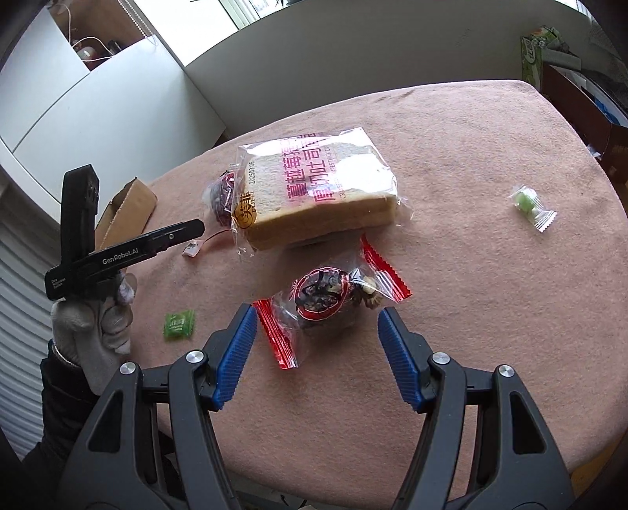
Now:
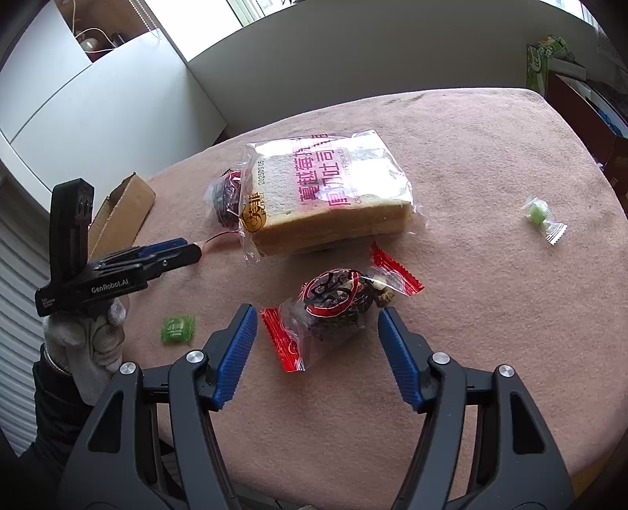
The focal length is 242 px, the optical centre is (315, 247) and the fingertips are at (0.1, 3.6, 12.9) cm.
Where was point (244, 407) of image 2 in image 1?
[240, 396]
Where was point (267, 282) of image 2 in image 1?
[261, 276]
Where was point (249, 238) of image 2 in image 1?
[241, 235]
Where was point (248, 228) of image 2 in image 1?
[240, 225]
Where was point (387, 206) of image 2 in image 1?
[371, 200]
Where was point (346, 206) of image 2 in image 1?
[332, 201]
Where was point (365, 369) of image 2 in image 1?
[353, 357]
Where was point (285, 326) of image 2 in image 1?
[278, 319]
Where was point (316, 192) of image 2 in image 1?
[303, 189]
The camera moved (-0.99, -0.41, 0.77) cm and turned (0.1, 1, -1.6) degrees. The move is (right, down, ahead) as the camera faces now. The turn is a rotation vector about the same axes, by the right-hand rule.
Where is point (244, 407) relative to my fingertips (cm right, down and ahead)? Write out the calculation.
In image 1: (240, 396)
Lens distortion: noticeable, but triangulation still works here
With the camera's turn undone = (240, 396) rotated by (-0.1, -1, 1.6) degrees = (231, 395)
Disparity in x = 231 - 244 = -13 px
Pixels from centre = 231 - 315 = -84 px
Depth = (focal length · move right - pixels from centre · move ahead) / disparity = (242 · (-0.99) - (-84) · 0.77) / (-13) = (-239.58 - (-64.68)) / (-13) = -174.9 / (-13) = 13.5 cm
Right of the camera ≈ -4.9 cm
Down from the camera ≈ 11.0 cm
Offset = (right, down, depth) - fingertips = (-4.9, 11.0, 13.5) - (0.1, 3.6, 12.9) = (-5.0, 7.4, 0.6) cm
Would closing now pinch that exact spot? no
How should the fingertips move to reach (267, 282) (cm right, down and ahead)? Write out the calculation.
In image 1: (261, 276)
Lens distortion: too large to triangulate
Estimated depth ≈ 18.0 cm
Right of the camera = (x - centre x) · depth / focal length = (267 - 315) · 18.0 / 242 = -3.6 cm
Down from the camera = (y - centre y) · depth / focal length = (282 - 247) · 18.0 / 242 = 2.6 cm
Offset = (right, down, depth) - fingertips = (-3.6, 2.6, 18.0) - (0.1, 3.6, 12.9) = (-3.7, -1.0, 5.1) cm
Would closing now pinch that exact spot? no
